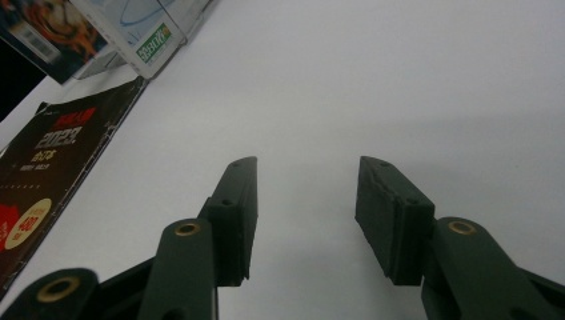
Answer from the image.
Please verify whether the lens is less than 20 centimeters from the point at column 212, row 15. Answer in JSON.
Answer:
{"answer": false}
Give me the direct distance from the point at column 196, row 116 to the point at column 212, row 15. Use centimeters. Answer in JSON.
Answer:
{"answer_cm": 17.6}
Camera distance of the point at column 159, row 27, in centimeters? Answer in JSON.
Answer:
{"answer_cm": 29.4}
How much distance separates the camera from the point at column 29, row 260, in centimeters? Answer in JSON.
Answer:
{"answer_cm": 20.8}
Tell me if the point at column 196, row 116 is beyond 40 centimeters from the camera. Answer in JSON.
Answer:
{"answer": false}
